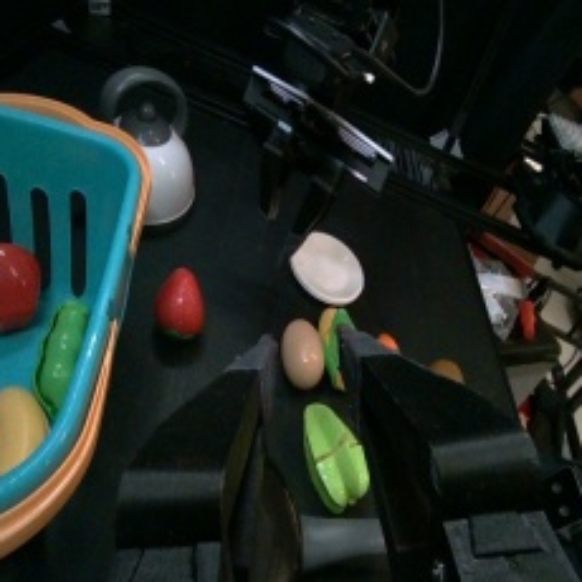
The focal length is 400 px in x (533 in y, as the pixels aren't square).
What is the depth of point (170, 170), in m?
0.457
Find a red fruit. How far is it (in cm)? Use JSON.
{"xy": [180, 302], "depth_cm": 36.4}
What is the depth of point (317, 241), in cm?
53.4
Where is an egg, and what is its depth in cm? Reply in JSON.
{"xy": [302, 350], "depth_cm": 38.9}
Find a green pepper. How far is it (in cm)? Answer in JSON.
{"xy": [61, 347], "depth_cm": 30.9}
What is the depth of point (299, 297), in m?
0.479
